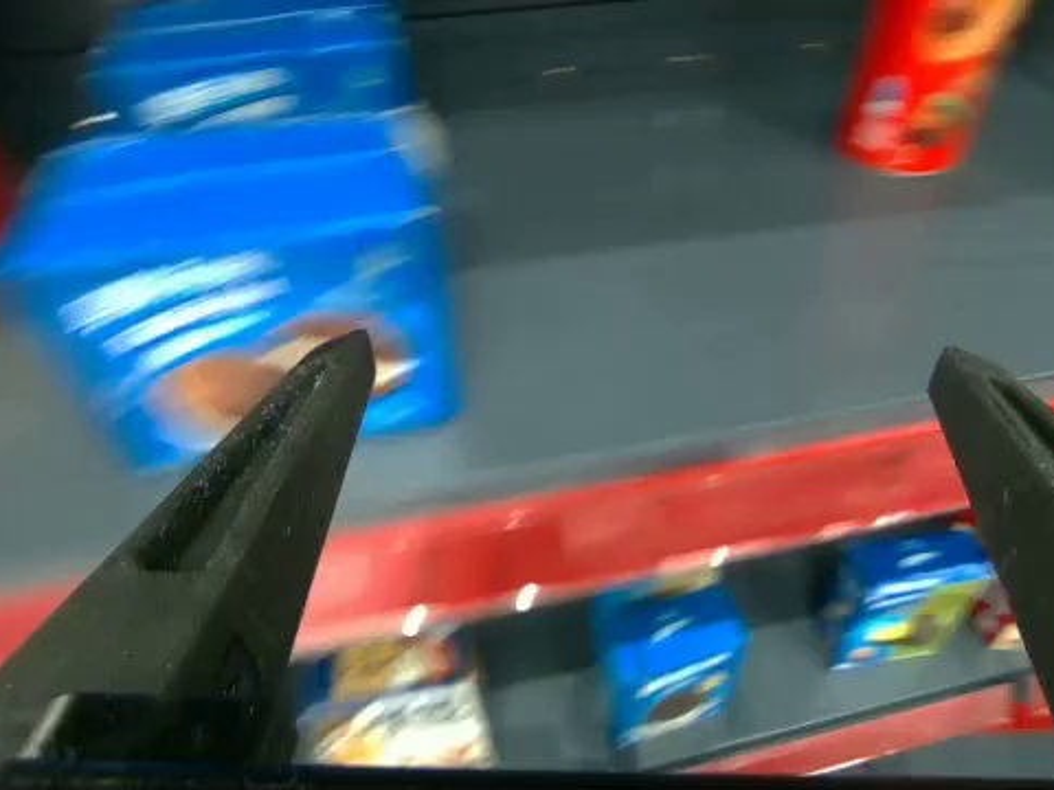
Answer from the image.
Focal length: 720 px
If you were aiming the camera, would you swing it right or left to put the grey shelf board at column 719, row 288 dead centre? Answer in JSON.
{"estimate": "right"}
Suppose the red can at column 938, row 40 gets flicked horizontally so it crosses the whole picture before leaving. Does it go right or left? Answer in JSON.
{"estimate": "left"}
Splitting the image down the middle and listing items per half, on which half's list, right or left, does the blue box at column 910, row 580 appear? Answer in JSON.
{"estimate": "right"}
